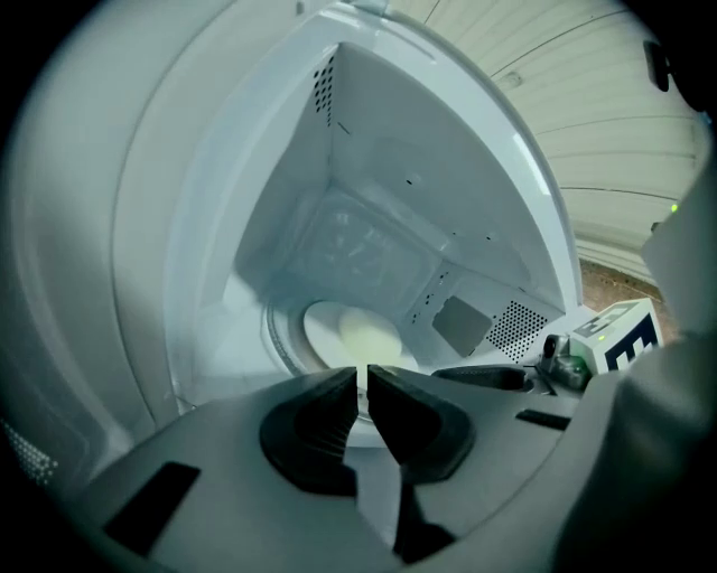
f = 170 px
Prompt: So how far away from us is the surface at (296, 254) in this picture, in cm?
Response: About 28.3 cm.

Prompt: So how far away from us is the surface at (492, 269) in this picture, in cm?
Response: About 20.7 cm.

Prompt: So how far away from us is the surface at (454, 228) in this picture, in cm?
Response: About 20.2 cm.

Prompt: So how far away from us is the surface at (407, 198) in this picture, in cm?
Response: About 20.0 cm.

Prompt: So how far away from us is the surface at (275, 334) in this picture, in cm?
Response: About 14.1 cm.

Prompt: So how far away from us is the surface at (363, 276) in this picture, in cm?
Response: About 32.1 cm.

